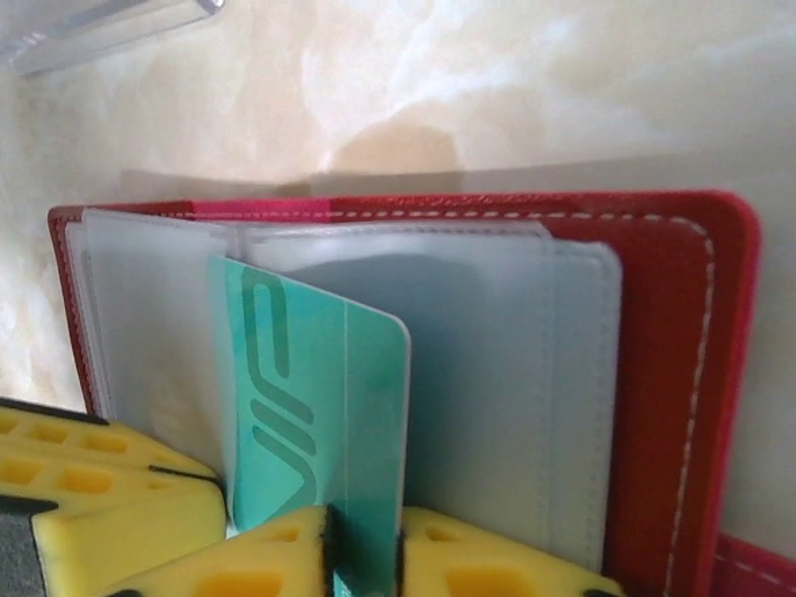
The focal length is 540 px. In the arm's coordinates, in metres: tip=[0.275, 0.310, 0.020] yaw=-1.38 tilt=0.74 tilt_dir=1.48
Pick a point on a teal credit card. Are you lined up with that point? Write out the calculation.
Teal credit card: at (316, 394)
Going straight down, the gripper lands at: (365, 533)
Error right in the picture ≈ -0.005 m
Error up in the picture ≈ 0.026 m
Picture right, in the arm's axes = (cos(yaw), sin(yaw)) = (cos(-1.38), sin(-1.38)) = (0.190, -0.982)
Picture up, in the arm's axes = (-sin(yaw), cos(yaw)) = (0.982, 0.190)
Move = error right · picture right + error up · picture up = -0.005 · (0.190, -0.982) + 0.026 · (0.982, 0.190) = (0.025, 0.010) m
New position = tip + move = (0.275, 0.310) + (0.025, 0.010) = (0.300, 0.320) m
Length of the move = √(0.025² + 0.010²) = 0.027 m
Lined up (within 0.02 m)? 0.027 ≥ 0.02, so no
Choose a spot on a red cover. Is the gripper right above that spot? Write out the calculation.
Red cover: at (674, 380)
Going straight down, the gripper lands at: (365, 533)
Error right in the picture ≈ 0.043 m
Error up in the picture ≈ 0.037 m
Picture right, in the arm's axes = (cos(yaw), sin(yaw)) = (cos(-1.38), sin(-1.38)) = (0.190, -0.982)
Picture up, in the arm's axes = (-sin(yaw), cos(yaw)) = (0.982, 0.190)
Move = error right · picture right + error up · picture up = 0.043 · (0.190, -0.982) + 0.037 · (0.982, 0.190) = (0.045, -0.035) m
New position = tip + move = (0.275, 0.310) + (0.045, -0.035) = (0.320, 0.275) m
Length of the move = √(0.045² + (-0.035)²) = 0.057 m
Lined up (within 0.02 m)? 0.057 ≥ 0.02, so no
